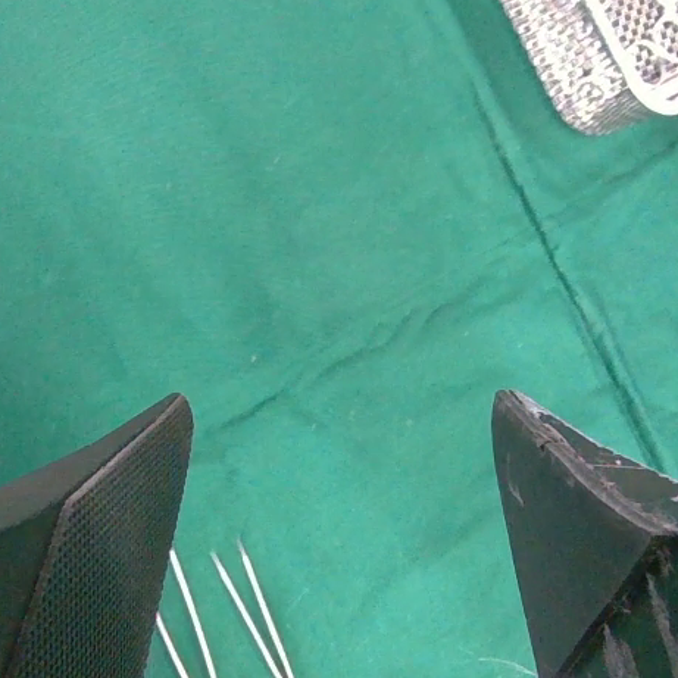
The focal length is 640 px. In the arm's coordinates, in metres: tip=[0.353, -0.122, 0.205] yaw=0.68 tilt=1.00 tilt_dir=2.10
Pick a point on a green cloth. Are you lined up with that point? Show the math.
Green cloth: pixel (94, 191)
Where the gripper would land if it went straight down: (257, 401)
Error right in the picture ≈ -0.082 m
Error up in the picture ≈ 0.102 m
Picture right, in the arm's axes = (cos(yaw), sin(yaw)) = (cos(0.68), sin(0.68)) = (0.778, 0.629)
Picture up, in the arm's axes = (-sin(yaw), cos(yaw)) = (-0.629, 0.778)
Move = error right × picture right + error up × picture up = -0.082 × (0.778, 0.629) + 0.102 × (-0.629, 0.778) = (-0.128, 0.028) m
Goal = tip + move = (0.353, -0.122) + (-0.128, 0.028) = (0.225, -0.094) m
Length of the move = √((-0.128)² + 0.028²) = 0.131 m
Lined up (within 0.02 m)? 0.131 ≥ 0.02, so no
